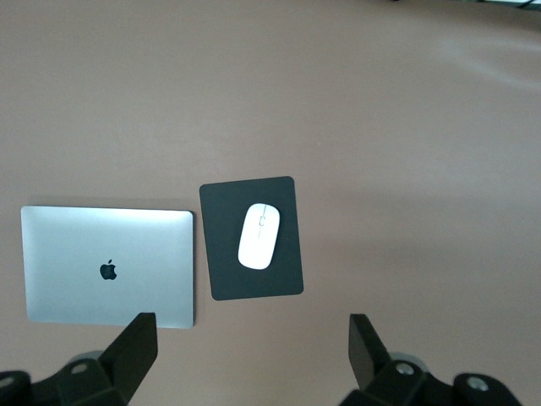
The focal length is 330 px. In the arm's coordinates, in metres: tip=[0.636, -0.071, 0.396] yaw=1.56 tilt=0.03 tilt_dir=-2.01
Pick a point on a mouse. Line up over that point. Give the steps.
Mouse: at (259, 237)
Spot straight below the gripper: (273, 226)
Gap right in the picture ~ -0.023 m
Gap up in the picture ~ -0.017 m
Picture right, in the arm's axes = (cos(yaw), sin(yaw)) = (cos(1.56), sin(1.56)) = (0.011, 1.000)
Picture up, in the arm's axes = (-sin(yaw), cos(yaw)) = (-1.000, 0.011)
Move = gap right * picture right + gap up * picture up = -0.023 * (0.011, 1.000) + (-0.017) * (-1.000, 0.011) = (0.017, -0.023) m
Goal = tip + move = (0.636, -0.071) + (0.017, -0.023) = (0.653, -0.094) m
Length of the move = sqrt(0.017**2 + (-0.023)**2) = 0.029 m
Lined up before the move (within 0.02 m)? 0.029 >= 0.02, so no
